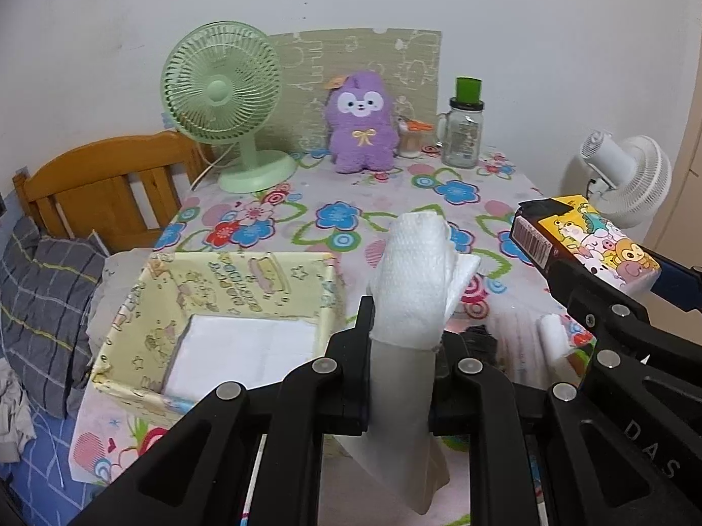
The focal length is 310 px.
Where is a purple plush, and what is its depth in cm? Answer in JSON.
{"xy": [359, 107], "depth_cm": 58.6}
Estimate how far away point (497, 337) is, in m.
0.30
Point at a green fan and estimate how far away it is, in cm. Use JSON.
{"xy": [221, 84], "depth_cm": 39.1}
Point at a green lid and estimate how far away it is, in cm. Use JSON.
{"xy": [466, 91], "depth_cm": 55.8}
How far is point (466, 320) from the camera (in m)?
0.33
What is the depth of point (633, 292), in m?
0.11
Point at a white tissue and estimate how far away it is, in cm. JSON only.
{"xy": [421, 279], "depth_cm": 7.6}
